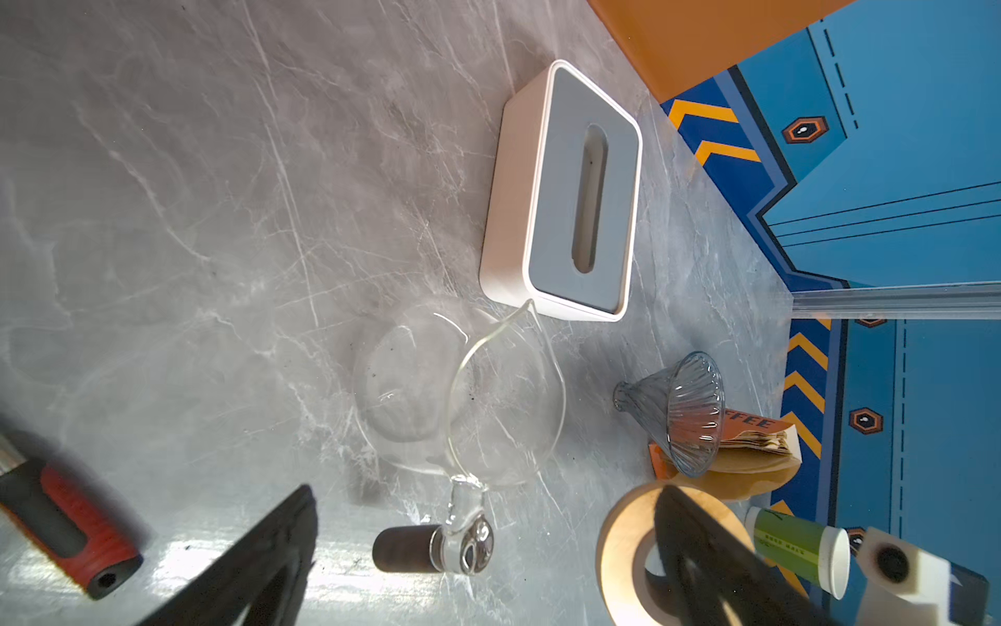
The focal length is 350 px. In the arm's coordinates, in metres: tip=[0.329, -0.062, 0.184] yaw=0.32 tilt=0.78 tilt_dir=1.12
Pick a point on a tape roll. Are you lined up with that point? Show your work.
Tape roll: pixel (627, 540)
Going straight down, the gripper lands at: (339, 403)
Error right in the picture ~ 0.148 m
Error up in the picture ~ -0.080 m
Picture right, in the arm's axes = (cos(yaw), sin(yaw)) = (cos(0.32), sin(0.32)) = (0.949, 0.315)
Picture up, in the arm's axes = (-sin(yaw), cos(yaw)) = (-0.315, 0.949)
Move = error right * picture right + error up * picture up = 0.148 * (0.949, 0.315) + (-0.080) * (-0.315, 0.949) = (0.166, -0.029) m
Goal = tip + move = (0.329, -0.062) + (0.166, -0.029) = (0.495, -0.091) m
Length of the move = sqrt(0.166**2 + (-0.029)**2) = 0.169 m
Lined up (within 0.02 m)? 0.169 >= 0.02, so no
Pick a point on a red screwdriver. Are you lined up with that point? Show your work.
Red screwdriver: pixel (81, 529)
Going straight down, the gripper lands at: (339, 403)
Error right in the picture ~ -0.111 m
Error up in the picture ~ -0.037 m
Picture right, in the arm's axes = (cos(yaw), sin(yaw)) = (cos(0.32), sin(0.32)) = (0.949, 0.315)
Picture up, in the arm's axes = (-sin(yaw), cos(yaw)) = (-0.315, 0.949)
Move = error right * picture right + error up * picture up = -0.111 * (0.949, 0.315) + (-0.037) * (-0.315, 0.949) = (-0.094, -0.070) m
Goal = tip + move = (0.329, -0.062) + (-0.094, -0.070) = (0.235, -0.132) m
Length of the move = sqrt((-0.094)**2 + (-0.070)**2) = 0.117 m
Lined up (within 0.02 m)? 0.117 >= 0.02, so no
